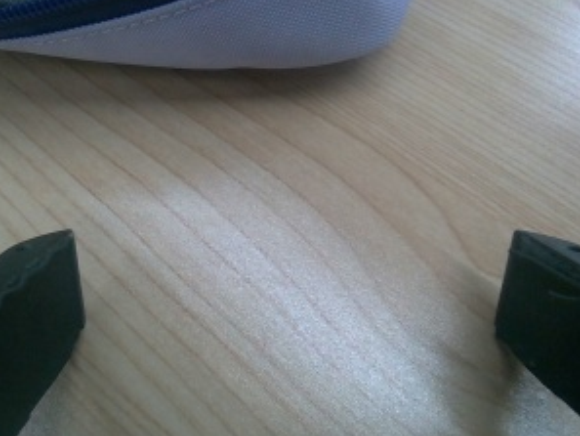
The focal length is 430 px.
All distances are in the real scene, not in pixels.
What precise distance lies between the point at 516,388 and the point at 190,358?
69mm

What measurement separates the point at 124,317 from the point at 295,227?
0.150 feet

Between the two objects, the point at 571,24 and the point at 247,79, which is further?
the point at 571,24

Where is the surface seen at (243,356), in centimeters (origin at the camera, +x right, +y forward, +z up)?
(-1.0, 9.1, -3.0)

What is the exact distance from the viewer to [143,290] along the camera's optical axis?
0.314 ft

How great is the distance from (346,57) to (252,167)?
0.039m

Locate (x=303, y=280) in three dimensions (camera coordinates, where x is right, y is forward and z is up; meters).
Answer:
(0.003, 0.100, -0.015)

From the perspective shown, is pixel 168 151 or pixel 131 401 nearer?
pixel 131 401

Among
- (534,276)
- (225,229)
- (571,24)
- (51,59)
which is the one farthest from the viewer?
(571,24)

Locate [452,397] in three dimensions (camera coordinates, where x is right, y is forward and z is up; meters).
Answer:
(0.033, 0.091, -0.037)

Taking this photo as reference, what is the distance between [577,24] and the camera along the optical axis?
14.8cm

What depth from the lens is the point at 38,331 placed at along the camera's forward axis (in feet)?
0.207

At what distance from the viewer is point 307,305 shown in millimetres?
97

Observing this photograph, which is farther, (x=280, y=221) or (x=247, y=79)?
(x=247, y=79)

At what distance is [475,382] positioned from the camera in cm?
9.3

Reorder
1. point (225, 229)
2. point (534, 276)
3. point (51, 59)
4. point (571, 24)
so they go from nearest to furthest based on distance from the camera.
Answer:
1. point (534, 276)
2. point (225, 229)
3. point (51, 59)
4. point (571, 24)

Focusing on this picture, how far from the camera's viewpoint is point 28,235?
0.100 meters

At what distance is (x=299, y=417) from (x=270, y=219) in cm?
4.5

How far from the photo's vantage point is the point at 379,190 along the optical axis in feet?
0.370

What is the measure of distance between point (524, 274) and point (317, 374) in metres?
0.044

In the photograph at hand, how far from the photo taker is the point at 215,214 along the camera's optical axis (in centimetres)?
10.6

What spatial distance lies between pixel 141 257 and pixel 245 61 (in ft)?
0.186

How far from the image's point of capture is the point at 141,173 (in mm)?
110
